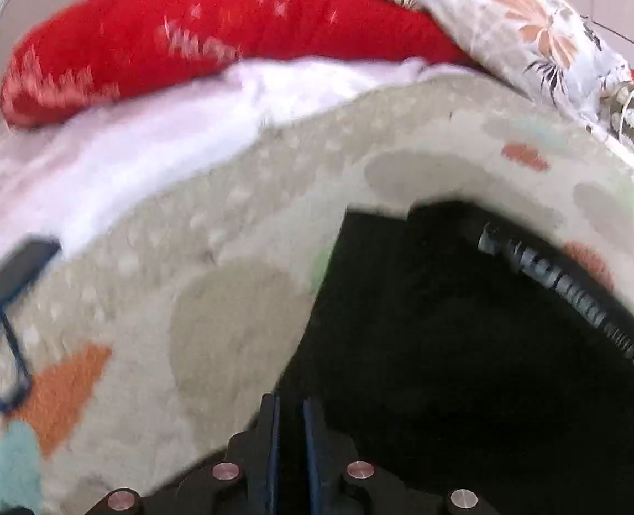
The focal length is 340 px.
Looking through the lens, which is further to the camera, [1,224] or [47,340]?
[1,224]

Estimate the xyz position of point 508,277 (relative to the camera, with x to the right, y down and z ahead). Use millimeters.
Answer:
(94, 6, 149)

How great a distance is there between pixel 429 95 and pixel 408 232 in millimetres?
271

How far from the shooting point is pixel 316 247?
0.669 feet

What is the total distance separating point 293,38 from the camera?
0.463m

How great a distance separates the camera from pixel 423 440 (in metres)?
0.112

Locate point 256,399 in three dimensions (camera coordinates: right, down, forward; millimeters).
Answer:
(-27, 64, 142)

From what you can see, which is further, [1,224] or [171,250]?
[1,224]

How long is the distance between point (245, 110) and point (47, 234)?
26.3 centimetres

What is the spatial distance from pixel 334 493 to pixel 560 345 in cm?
12.4

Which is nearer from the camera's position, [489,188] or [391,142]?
[489,188]

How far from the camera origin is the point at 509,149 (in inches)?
10.40

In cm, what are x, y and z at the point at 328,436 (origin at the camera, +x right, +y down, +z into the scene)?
(0.4, 5.0, 8.7)

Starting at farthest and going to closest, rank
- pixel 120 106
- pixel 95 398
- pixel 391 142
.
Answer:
pixel 120 106 → pixel 391 142 → pixel 95 398

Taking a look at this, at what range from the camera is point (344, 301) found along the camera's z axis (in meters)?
0.159

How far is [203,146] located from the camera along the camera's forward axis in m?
0.317

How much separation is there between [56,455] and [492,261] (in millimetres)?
248

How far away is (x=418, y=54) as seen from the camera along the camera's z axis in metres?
0.474

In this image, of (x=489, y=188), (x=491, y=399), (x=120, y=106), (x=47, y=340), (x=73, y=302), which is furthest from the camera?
(x=120, y=106)

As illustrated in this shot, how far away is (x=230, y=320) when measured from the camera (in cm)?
17.3

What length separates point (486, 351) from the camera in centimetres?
13.1

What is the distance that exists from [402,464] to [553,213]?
0.699ft

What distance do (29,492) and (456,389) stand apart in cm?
22.5
